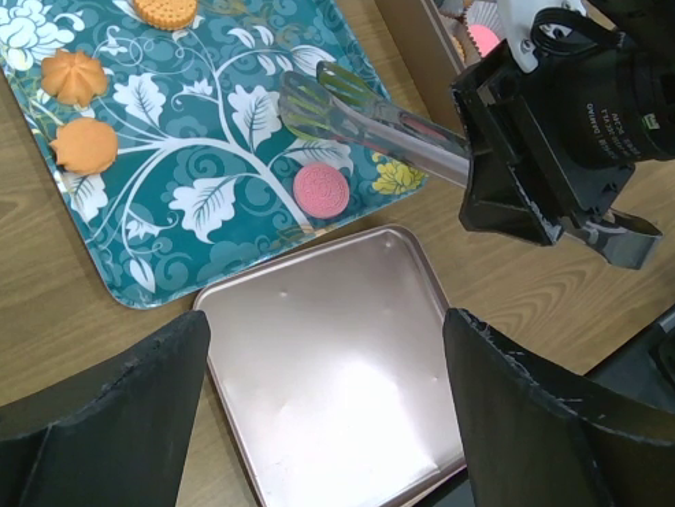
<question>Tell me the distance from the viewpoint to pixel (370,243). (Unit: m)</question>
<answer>I'd estimate 0.413 m.</answer>
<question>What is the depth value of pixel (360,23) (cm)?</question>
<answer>Close to 48.3 cm.</answer>
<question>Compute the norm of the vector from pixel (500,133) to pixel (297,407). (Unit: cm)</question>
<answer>Best guess: 21.5 cm.</answer>
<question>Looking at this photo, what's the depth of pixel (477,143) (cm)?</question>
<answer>It's roughly 27.4 cm from the lens.</answer>
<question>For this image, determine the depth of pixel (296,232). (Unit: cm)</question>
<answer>Maybe 39.0 cm.</answer>
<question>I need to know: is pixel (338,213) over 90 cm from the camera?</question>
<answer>No.</answer>
